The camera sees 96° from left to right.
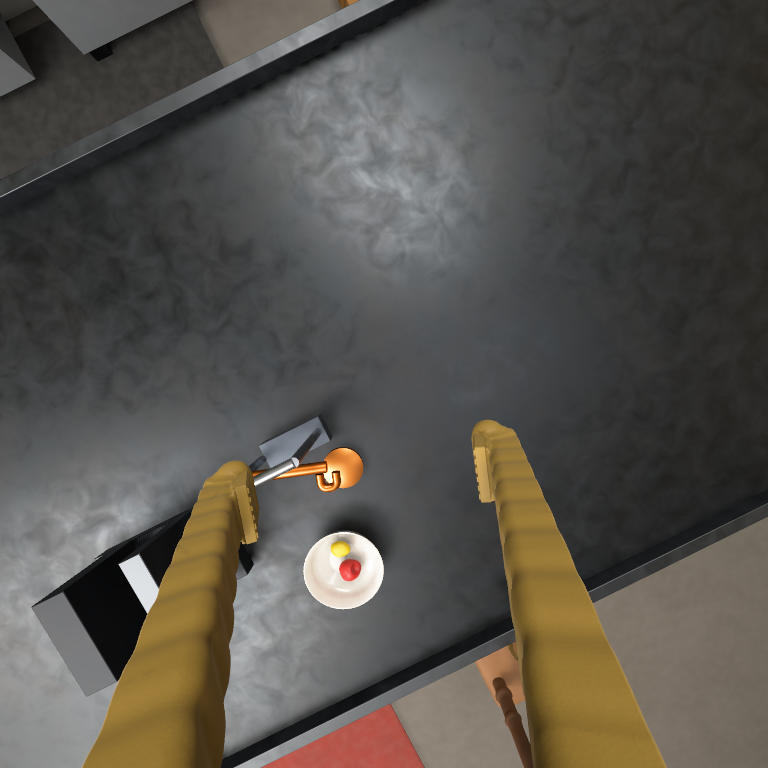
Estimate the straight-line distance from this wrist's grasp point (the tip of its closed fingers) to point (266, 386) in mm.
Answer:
580

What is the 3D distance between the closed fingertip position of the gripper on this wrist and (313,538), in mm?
640

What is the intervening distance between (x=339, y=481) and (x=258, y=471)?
149mm

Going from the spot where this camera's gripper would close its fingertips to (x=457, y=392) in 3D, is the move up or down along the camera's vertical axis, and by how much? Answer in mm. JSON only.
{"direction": "up", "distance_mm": 37}

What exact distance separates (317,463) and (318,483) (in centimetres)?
3.7

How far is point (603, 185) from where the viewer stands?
0.743 meters

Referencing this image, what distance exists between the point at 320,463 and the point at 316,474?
0.025 meters

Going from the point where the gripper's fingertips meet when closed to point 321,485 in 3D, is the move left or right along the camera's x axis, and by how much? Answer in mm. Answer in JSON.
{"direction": "left", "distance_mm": 103}

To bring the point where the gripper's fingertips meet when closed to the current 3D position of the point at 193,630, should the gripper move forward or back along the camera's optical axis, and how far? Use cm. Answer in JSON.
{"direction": "back", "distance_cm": 13.8}

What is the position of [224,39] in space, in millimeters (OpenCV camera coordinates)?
(-723, -1562, 1553)

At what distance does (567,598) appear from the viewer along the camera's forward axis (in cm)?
7.9

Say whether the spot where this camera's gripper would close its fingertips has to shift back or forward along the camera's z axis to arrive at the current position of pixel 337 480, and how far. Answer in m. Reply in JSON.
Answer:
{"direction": "forward", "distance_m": 0.402}

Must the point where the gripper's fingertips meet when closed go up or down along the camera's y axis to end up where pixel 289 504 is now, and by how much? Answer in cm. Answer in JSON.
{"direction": "down", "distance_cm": 21.4}

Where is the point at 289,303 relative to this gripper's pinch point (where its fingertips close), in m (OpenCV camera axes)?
(-0.192, -0.230, 0.513)

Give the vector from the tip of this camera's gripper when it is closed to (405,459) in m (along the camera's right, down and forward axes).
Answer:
(0.060, 0.113, 0.543)

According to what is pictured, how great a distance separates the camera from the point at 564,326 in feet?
2.496

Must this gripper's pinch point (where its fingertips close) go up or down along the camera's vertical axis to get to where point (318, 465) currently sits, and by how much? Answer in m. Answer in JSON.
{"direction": "down", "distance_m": 0.092}

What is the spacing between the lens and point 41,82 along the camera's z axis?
4.982 ft

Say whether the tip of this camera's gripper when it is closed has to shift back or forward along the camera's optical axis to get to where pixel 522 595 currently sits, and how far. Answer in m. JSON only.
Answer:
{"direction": "back", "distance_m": 0.143}

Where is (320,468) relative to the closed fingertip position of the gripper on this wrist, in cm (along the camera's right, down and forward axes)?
(-10.4, 9.7, 39.6)
